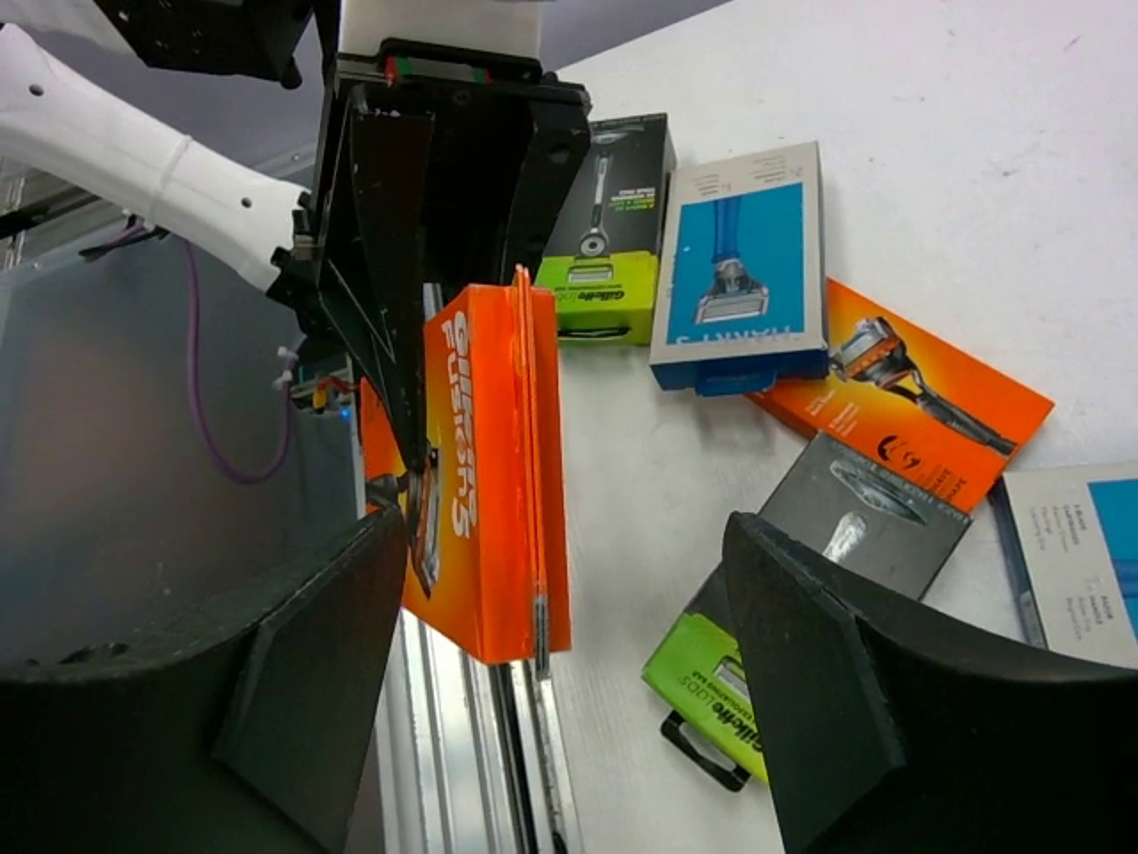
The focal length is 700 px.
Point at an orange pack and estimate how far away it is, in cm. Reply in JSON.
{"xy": [491, 591], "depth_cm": 17.7}
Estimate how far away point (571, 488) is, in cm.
51.2
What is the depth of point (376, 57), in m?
0.194
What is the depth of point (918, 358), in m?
0.452
